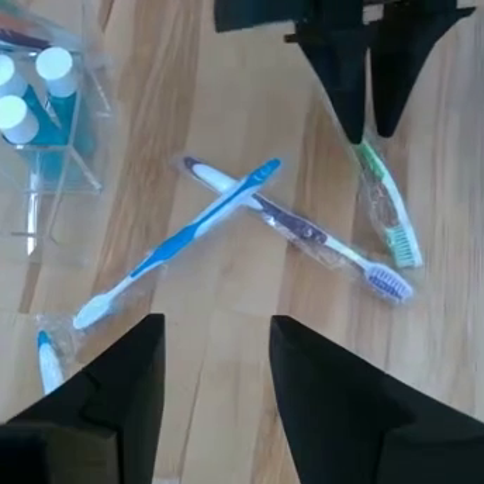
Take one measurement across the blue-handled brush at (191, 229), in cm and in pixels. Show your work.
True size ≈ 18.6 cm
Edges: (74, 326), (278, 160)
Size in pixels = sqrt((278 - 74)^2 + (326 - 160)^2) = 263 px
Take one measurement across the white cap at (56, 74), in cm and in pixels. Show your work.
True size ≈ 2.9 cm
Edges: (50, 48), (62, 95)
Size in pixels = sqrt((62 - 50)^2 + (95 - 48)^2) = 49 px
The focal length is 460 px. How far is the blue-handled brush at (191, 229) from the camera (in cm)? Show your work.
Depth = focal length * true size / size in pixels = 460 * 18.6 / 263 = 32.5 cm
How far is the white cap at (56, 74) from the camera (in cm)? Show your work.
Depth = focal length * true size / size in pixels = 460 * 2.9 / 49 = 27.2 cm
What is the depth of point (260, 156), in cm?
34.8
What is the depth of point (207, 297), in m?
0.33
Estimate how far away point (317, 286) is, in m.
0.32
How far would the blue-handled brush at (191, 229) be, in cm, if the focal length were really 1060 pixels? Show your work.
Depth = focal length * true size / size in pixels = 1060 * 18.6 / 263 = 75.0 cm
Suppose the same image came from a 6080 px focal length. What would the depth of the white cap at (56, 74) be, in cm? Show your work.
Depth = focal length * true size / size in pixels = 6080 * 2.9 / 49 = 359.8 cm
